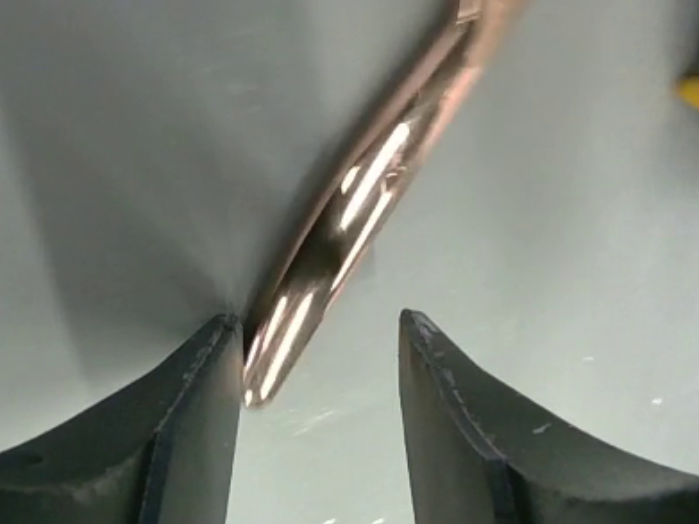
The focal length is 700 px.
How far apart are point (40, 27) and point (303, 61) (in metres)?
0.046

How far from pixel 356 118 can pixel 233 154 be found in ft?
0.087

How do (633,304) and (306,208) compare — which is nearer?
(306,208)

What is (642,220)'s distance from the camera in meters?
0.211

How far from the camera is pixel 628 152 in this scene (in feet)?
0.623

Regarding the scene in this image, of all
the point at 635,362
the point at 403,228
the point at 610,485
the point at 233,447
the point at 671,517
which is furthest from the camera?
the point at 635,362

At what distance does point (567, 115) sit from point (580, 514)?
138 millimetres

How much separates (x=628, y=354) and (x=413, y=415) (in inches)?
5.89

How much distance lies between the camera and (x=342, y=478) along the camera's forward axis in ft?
0.666

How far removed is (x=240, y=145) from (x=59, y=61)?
0.117ft

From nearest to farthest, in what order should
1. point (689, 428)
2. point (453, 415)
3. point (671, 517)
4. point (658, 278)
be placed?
point (671, 517), point (453, 415), point (658, 278), point (689, 428)

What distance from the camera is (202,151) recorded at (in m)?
0.126

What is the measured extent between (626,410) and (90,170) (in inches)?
9.06

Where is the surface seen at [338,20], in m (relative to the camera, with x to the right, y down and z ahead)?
(-0.002, -0.044, 0.126)

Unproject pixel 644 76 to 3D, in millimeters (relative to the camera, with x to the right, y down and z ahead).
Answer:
(74, -47, 176)

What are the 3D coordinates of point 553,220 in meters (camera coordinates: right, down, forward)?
(0.054, -0.011, 0.189)

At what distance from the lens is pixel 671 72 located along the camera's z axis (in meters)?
0.181

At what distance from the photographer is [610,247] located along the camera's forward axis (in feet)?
0.688

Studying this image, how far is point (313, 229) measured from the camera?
0.146 m

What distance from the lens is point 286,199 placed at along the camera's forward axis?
5.56 inches

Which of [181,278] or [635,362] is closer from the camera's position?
[181,278]

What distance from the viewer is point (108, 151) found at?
0.117 meters

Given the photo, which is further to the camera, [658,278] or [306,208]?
[658,278]
